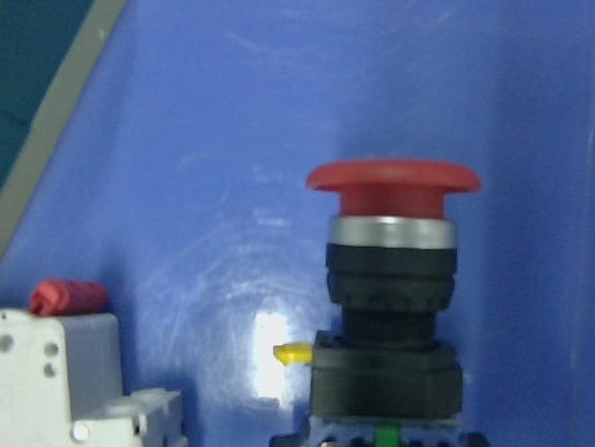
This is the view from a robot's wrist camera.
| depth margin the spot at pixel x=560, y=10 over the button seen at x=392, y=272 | 49 millimeters |
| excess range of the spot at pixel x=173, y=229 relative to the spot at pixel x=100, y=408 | 24 millimeters |
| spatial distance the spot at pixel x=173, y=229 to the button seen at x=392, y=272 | 76 millimeters |
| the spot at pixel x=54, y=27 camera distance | 164 millimeters |
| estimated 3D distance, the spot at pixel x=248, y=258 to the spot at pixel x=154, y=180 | 35 millimeters |
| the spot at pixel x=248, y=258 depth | 179 millimeters |
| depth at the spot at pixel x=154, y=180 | 183 millimeters |
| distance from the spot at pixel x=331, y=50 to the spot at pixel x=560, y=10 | 66 millimeters |
